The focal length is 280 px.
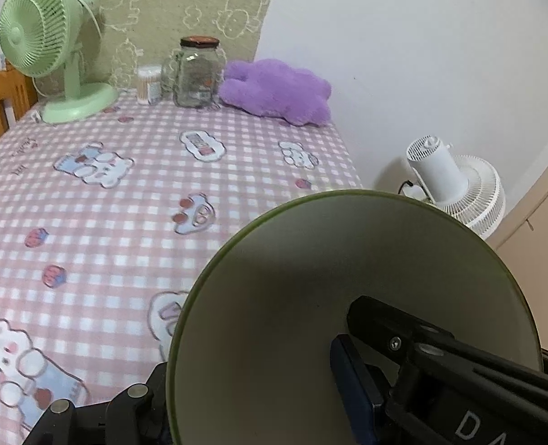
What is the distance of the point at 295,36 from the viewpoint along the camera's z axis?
1.594 ft

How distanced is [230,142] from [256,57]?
245mm

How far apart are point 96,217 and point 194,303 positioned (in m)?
0.271

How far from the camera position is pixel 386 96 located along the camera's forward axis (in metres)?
0.586

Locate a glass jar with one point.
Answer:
(197, 73)

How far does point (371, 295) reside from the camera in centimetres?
11.4

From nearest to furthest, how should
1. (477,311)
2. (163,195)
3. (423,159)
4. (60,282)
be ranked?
(477,311)
(60,282)
(163,195)
(423,159)

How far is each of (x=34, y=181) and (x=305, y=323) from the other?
40.5cm

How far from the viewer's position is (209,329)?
7.5cm

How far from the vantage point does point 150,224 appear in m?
0.283

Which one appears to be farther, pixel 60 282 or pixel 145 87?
pixel 145 87

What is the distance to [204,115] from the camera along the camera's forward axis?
1.558 ft

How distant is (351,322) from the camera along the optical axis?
4.34 inches

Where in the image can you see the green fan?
(52, 53)

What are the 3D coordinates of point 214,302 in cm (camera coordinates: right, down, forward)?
(-1.7, 2.3, 7.7)

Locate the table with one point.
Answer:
(38, 220)

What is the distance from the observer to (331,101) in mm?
601

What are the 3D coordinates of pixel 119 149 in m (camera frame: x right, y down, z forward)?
(-0.226, -0.118, 0.361)

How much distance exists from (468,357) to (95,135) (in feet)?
1.647

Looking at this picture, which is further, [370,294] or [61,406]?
[370,294]
